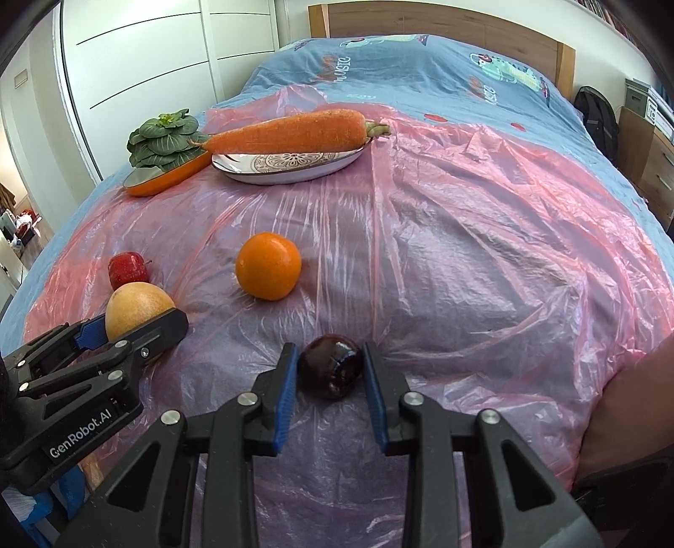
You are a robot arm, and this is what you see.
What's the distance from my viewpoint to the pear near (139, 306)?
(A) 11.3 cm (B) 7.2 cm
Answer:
(A)
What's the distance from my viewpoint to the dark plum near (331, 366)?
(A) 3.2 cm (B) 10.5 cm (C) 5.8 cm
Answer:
(B)
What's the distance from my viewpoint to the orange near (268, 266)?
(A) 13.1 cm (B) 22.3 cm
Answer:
(A)
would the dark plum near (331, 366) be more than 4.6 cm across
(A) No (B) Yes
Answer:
(A)
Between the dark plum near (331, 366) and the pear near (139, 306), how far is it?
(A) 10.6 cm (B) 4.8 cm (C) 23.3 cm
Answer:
(A)
